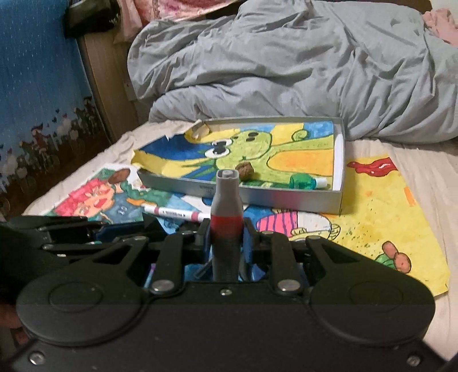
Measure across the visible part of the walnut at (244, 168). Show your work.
True size ≈ 3.2 cm
Edges: (241, 162), (249, 179)
Size in the image = √((249 − 241)² + (179 − 162)²) = 19 px
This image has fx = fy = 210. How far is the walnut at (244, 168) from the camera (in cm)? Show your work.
Distance = focal length × true size / size in the image = 210 × 3.2 / 19 = 35.4 cm
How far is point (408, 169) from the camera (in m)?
0.252
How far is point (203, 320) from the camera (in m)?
0.043
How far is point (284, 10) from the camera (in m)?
0.531
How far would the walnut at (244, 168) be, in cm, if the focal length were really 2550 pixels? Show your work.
Distance = focal length × true size / size in the image = 2550 × 3.2 / 19 = 429.5 cm
